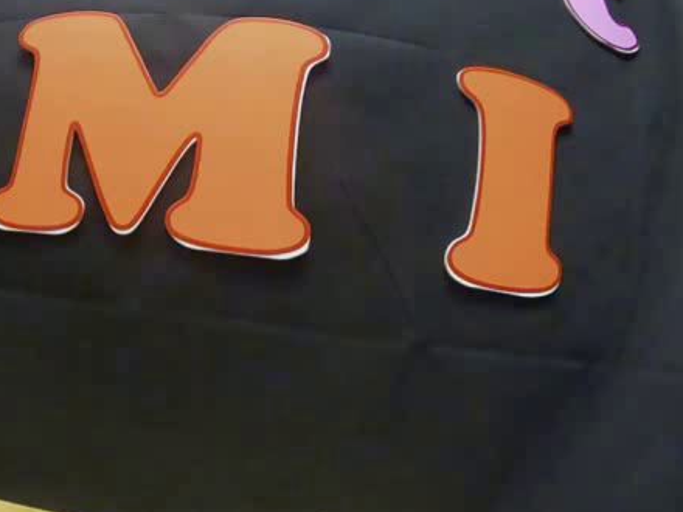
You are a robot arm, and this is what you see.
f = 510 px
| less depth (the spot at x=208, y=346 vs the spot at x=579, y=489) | The spot at x=208, y=346. |
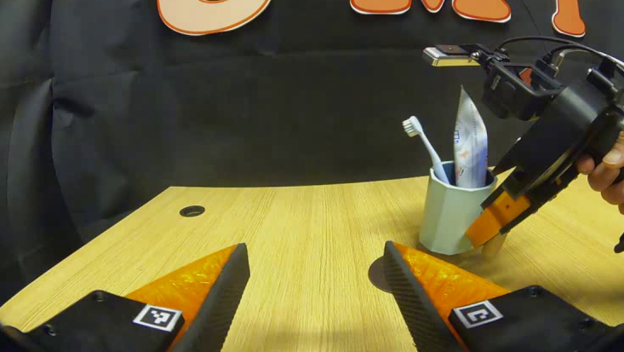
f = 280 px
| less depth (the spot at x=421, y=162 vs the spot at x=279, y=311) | The spot at x=279, y=311. |
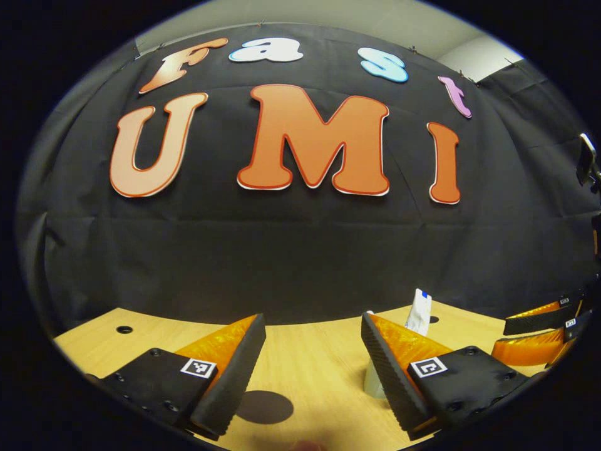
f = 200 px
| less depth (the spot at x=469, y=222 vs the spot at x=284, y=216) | The spot at x=284, y=216. |
